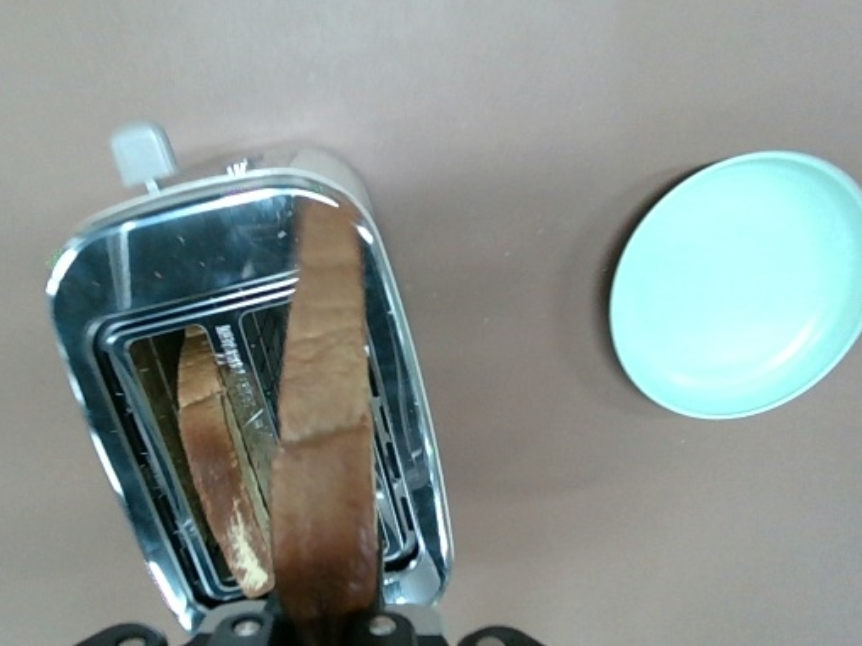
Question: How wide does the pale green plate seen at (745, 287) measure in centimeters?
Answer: 20.3 cm

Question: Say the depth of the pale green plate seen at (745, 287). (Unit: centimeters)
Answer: 48.8 cm

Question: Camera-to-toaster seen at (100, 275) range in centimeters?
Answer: 27.4 cm

